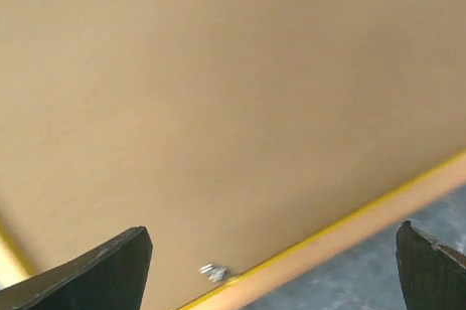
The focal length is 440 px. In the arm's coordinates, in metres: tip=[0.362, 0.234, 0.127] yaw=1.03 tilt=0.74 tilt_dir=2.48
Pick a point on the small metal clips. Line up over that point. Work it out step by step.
Small metal clips: at (215, 270)
Going straight down, the gripper lands at: (253, 186)
Gap right in the picture ≈ -0.024 m
Gap up in the picture ≈ -0.052 m
Picture right, in the arm's axes = (cos(yaw), sin(yaw)) = (cos(1.03), sin(1.03)) = (0.515, 0.857)
Picture up, in the arm's axes = (-sin(yaw), cos(yaw)) = (-0.857, 0.515)
Move = gap right × picture right + gap up × picture up = -0.024 × (0.515, 0.857) + (-0.052) × (-0.857, 0.515) = (0.032, -0.047) m
New position = tip + move = (0.362, 0.234) + (0.032, -0.047) = (0.394, 0.187) m
Length of the move = √(0.032² + (-0.047)²) = 0.057 m
Lined up before moving (within 0.02 m)? 0.057 ≥ 0.02, so no
